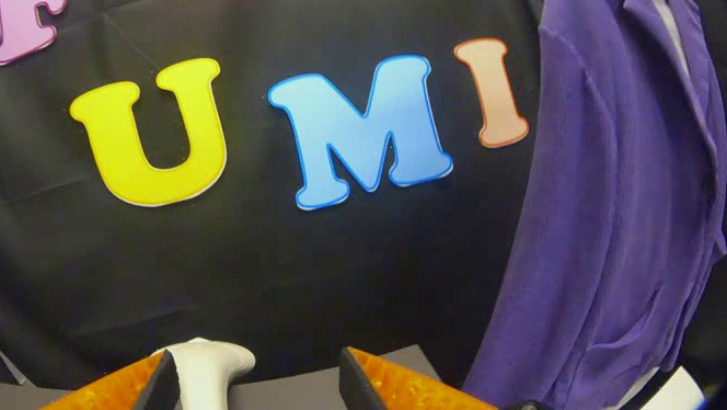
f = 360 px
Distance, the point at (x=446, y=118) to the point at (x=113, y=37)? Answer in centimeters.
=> about 73.1 cm
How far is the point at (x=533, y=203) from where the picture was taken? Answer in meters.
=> about 0.261 m
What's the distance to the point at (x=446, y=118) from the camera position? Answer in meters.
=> about 0.778 m
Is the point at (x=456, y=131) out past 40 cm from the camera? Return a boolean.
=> true
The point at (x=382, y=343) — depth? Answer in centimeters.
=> about 88.5 cm
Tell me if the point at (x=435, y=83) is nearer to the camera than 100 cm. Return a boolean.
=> true
